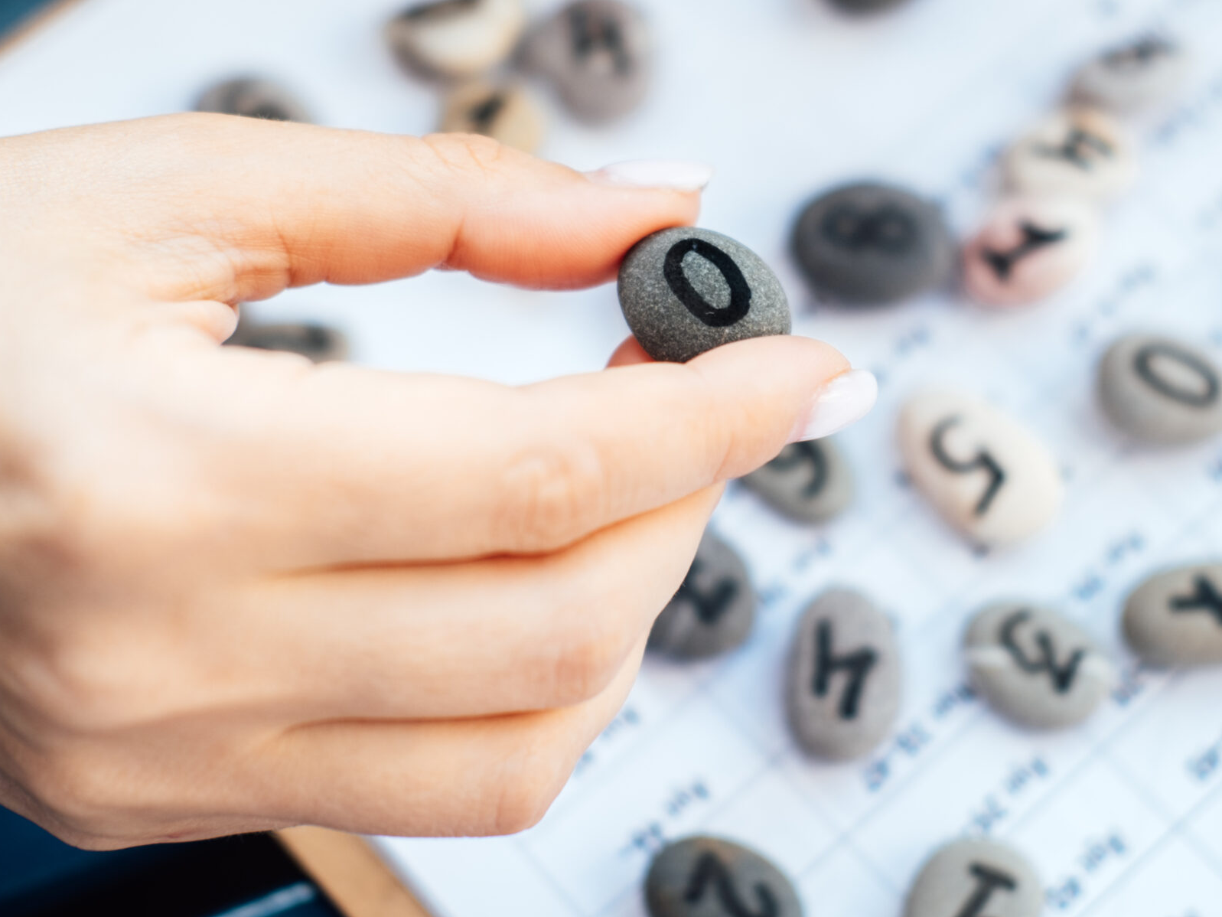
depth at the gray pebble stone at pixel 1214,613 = 19.9 cm
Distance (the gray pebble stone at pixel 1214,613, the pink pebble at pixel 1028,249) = 5.3 cm
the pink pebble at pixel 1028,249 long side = 2.1 cm
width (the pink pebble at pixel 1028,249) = 1.4 cm
